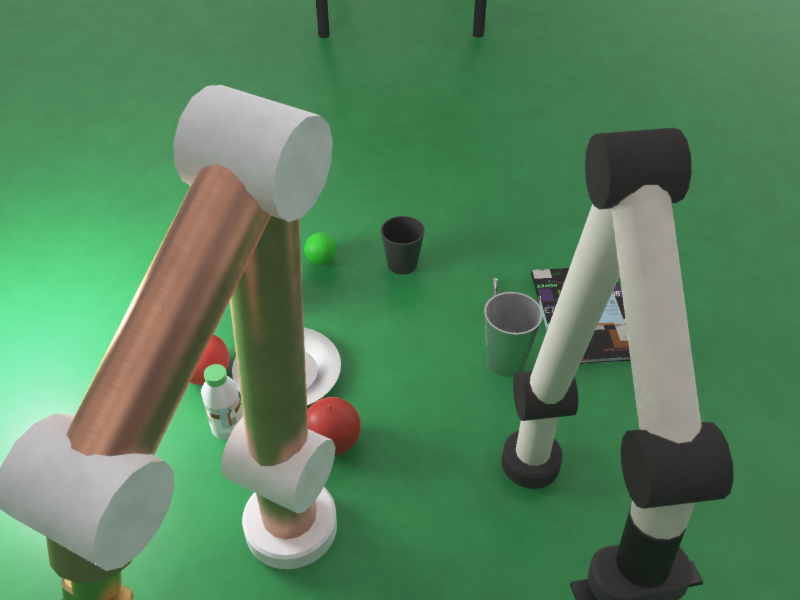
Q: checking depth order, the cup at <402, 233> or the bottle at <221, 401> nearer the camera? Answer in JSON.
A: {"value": "bottle"}
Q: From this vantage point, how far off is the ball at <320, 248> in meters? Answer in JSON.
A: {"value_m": 1.44}
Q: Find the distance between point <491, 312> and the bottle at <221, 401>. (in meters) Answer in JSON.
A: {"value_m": 0.42}
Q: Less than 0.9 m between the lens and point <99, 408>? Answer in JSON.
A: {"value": true}
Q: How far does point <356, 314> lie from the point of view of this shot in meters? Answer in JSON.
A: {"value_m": 1.40}
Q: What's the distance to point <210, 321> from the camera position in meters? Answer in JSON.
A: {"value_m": 0.69}
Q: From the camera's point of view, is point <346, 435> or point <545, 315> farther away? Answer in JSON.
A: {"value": "point <545, 315>"}
